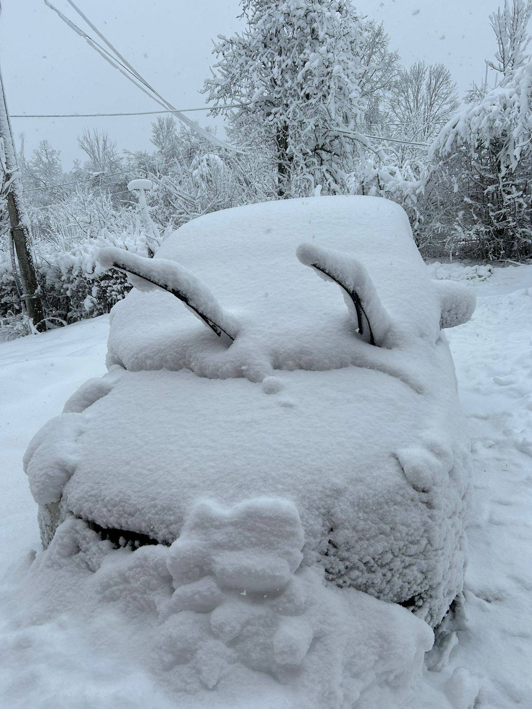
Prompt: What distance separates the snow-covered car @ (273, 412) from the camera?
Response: I'd say 233.0 cm.

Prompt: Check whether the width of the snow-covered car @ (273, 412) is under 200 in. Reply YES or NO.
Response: YES.

